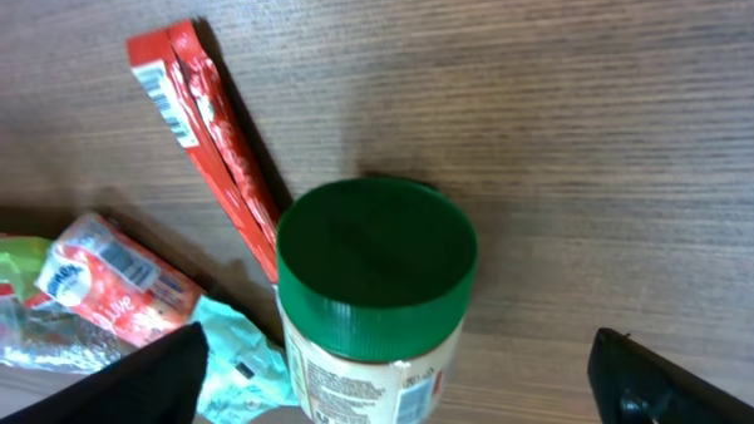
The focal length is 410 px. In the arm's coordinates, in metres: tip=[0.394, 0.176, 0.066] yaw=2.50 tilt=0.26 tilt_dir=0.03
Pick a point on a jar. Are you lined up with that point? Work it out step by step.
Jar: pixel (378, 240)
Spot straight below the gripper: (424, 238)
Offset right in the image ≈ -0.015 m
Offset up in the image ≈ -0.002 m
Image right, in the arm's axes = (cos(yaw), sin(yaw)) = (cos(2.50), sin(2.50)) = (-0.801, 0.598)
Image up, in the arm's axes = (-sin(yaw), cos(yaw)) = (-0.598, -0.801)
Move = offset right × image right + offset up × image up = -0.015 × (-0.801, 0.598) + (-0.002) × (-0.598, -0.801) = (0.013, -0.007) m
Goal = tip + move = (0.394, 0.176) + (0.013, -0.007) = (0.407, 0.169) m
Length of the move = √(0.013² + (-0.007)²) = 0.015 m
Lined up (within 0.02 m)? 0.015 < 0.02, so yes
